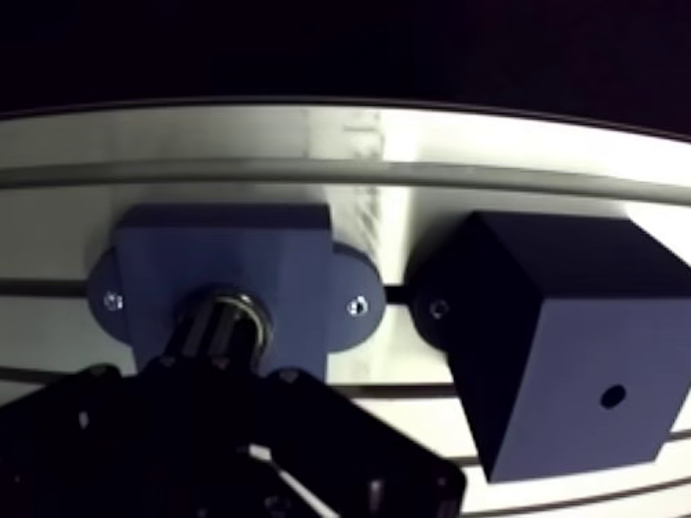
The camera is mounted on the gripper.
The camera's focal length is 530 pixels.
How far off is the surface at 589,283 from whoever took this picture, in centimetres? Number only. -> 14.7
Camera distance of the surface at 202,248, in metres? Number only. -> 0.174
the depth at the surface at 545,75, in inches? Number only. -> 7.2
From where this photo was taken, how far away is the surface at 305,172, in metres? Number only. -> 0.193
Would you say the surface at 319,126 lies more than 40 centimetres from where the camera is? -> no
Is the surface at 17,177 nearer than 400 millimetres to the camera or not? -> yes
